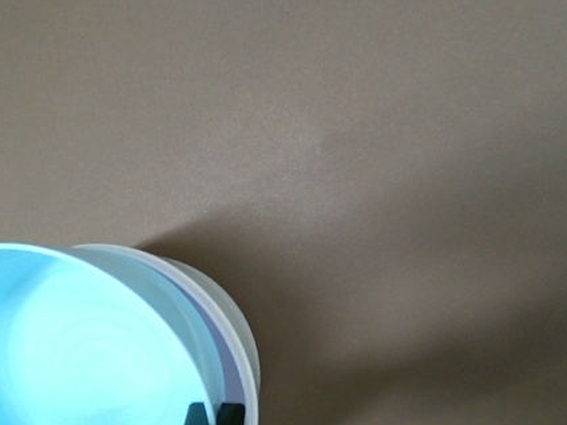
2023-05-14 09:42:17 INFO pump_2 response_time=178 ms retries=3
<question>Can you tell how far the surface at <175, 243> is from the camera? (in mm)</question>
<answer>229 mm.</answer>
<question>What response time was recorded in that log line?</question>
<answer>The recorded response time was 178 ms.</answer>
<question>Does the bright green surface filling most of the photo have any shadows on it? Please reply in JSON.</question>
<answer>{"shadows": true, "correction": "the surface is brownish grey, not bright green"}</answer>
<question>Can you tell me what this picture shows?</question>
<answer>A few round, pale containers, the front one light blue, sit at the lower left on a plain brownish surface with soft dark shadows to the right.</answer>
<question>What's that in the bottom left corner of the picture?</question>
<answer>It's a light blue, round, open container like a bowl or cup, with paler ones stacked with it.</answer>
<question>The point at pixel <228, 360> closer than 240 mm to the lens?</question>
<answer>Yep.</answer>
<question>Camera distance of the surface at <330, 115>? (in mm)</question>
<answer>213 mm.</answer>
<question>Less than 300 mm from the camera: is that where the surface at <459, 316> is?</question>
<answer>Yep.</answer>
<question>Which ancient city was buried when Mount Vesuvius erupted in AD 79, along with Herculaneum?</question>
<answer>Pompeii</answer>
